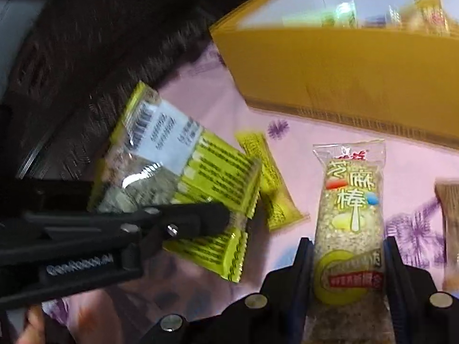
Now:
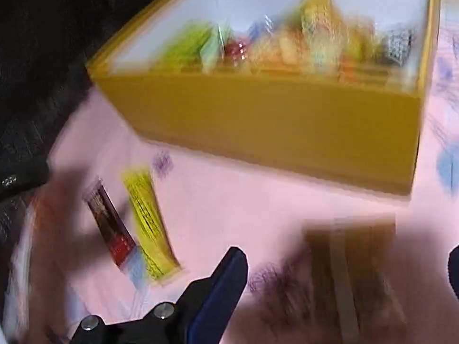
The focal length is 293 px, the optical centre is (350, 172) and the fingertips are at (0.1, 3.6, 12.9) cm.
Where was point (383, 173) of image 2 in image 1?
out of view
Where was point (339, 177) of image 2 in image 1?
[457, 144]
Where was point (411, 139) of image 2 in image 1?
out of view
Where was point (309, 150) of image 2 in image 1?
[433, 115]
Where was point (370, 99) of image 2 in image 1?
out of view
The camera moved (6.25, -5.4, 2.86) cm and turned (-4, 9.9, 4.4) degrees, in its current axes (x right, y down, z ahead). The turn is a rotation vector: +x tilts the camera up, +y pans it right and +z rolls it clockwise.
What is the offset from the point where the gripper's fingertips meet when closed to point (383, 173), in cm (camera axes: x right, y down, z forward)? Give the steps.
Match in image 1: out of view, so can't triangulate
Estimated depth: about 20.0 cm
Right of the camera = (x - centre x) * depth / focal length = (383 - 350) * 20.0 / 293 = 2.3 cm
Down from the camera = (y - centre y) * depth / focal length = (173 - 172) * 20.0 / 293 = 0.1 cm
From the fingertips = (right, down, depth) - fingertips = (2.3, 0.1, 20.0) - (0.1, 3.6, 12.9) = (2.2, -3.5, 7.1) cm
If I closed now, would that point be between the fingertips? no
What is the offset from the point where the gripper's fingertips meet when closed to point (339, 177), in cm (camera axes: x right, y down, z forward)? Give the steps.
Match in image 1: (457, 144)
Lens distortion: too large to triangulate
Estimated depth: about 21.9 cm
Right of the camera = (x - centre x) * depth / focal length = (339 - 350) * 21.9 / 293 = -0.8 cm
Down from the camera = (y - centre y) * depth / focal length = (177 - 172) * 21.9 / 293 = 0.4 cm
From the fingertips = (right, down, depth) - fingertips = (-0.8, 0.4, 21.9) - (0.1, 3.6, 12.9) = (-0.9, -3.2, 9.0) cm
If I closed now, would that point be between the fingertips? no
